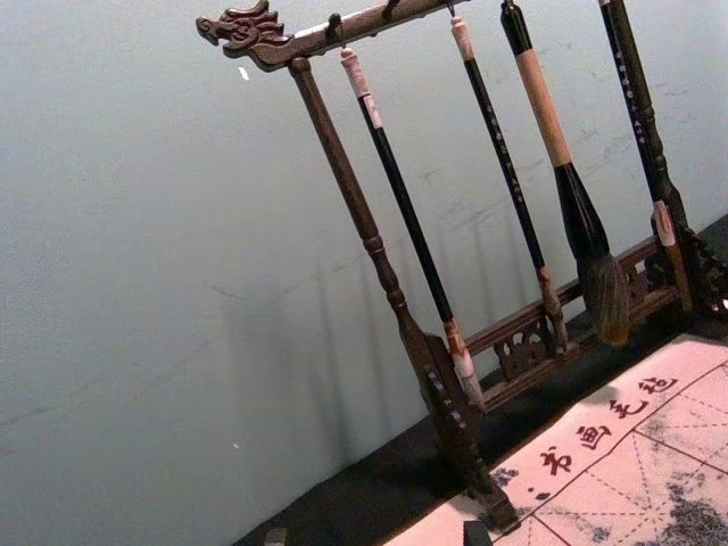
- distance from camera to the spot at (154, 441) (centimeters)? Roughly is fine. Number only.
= 37
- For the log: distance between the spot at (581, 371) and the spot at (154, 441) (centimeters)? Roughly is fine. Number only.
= 34
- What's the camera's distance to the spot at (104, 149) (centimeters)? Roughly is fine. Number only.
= 33
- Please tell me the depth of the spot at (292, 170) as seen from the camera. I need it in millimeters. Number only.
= 379
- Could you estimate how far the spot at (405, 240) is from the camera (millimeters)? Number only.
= 418
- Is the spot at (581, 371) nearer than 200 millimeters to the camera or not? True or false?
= false
